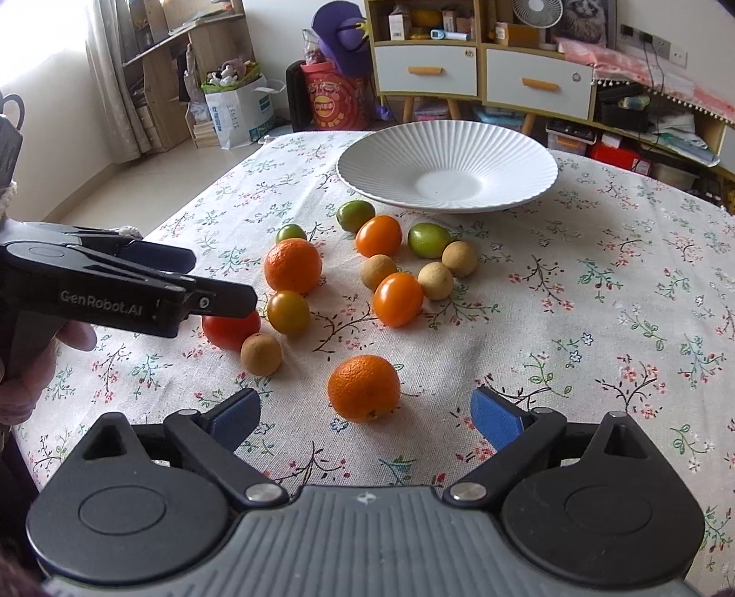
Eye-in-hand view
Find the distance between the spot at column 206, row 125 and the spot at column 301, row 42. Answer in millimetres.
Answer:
~649 mm
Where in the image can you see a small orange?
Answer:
column 364, row 388
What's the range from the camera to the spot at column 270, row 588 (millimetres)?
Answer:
The camera is 31 mm from the spot at column 270, row 588.
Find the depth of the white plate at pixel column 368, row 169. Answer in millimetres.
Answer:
That's 323 mm.
